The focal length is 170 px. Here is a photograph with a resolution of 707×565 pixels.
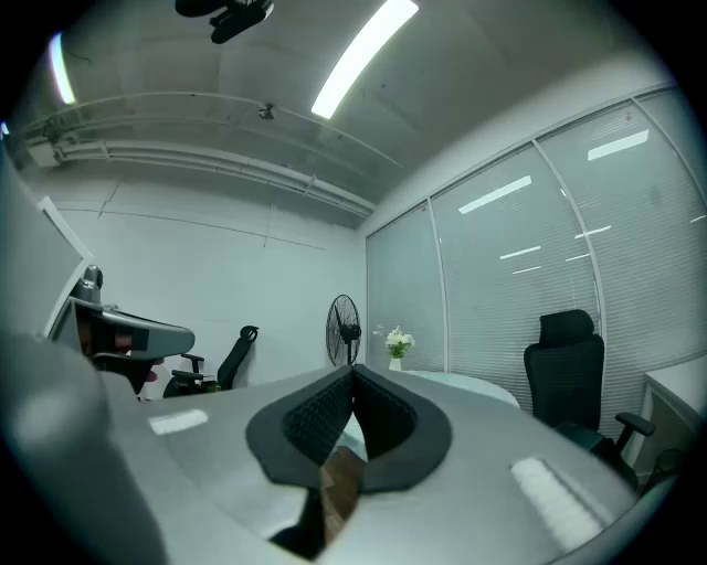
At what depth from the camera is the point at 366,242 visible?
243.5 cm

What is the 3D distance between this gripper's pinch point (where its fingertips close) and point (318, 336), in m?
2.082

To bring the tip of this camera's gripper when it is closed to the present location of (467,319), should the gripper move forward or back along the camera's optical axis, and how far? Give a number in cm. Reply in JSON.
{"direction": "forward", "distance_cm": 100.6}

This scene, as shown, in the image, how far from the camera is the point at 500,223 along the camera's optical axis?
95.7 cm

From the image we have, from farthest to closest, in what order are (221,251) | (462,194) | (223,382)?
1. (221,251)
2. (462,194)
3. (223,382)

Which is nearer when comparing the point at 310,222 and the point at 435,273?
the point at 435,273

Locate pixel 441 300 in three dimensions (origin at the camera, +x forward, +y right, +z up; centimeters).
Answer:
(133.6, 75.4, -15.9)

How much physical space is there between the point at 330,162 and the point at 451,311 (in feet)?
8.860

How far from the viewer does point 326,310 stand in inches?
85.22

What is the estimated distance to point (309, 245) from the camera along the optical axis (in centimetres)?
224.0

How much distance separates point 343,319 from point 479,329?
1342 mm

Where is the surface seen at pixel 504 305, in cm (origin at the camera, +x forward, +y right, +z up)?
(90.1, 102.3, -15.6)

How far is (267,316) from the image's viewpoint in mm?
1778

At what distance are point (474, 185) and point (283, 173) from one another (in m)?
1.953

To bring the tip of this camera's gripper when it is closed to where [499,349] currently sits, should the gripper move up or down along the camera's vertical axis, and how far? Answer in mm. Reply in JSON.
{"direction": "down", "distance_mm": 402}

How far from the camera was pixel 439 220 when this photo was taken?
143.8 cm

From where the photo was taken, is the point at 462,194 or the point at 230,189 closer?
the point at 462,194

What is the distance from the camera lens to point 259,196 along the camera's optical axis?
1964mm

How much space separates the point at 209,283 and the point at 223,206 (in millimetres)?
985

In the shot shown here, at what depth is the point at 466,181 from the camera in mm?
1200

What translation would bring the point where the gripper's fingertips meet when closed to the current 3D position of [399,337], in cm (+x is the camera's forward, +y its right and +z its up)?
(69.4, 23.6, -22.4)

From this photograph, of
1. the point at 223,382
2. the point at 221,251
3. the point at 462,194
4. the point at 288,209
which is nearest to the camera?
the point at 223,382

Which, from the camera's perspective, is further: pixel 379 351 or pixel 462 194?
pixel 379 351

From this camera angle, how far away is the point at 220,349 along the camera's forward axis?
1.434 m

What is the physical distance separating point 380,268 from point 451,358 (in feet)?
4.236

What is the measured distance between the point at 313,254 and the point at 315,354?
133.0cm

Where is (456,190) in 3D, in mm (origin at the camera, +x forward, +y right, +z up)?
(1287, 955, 855)
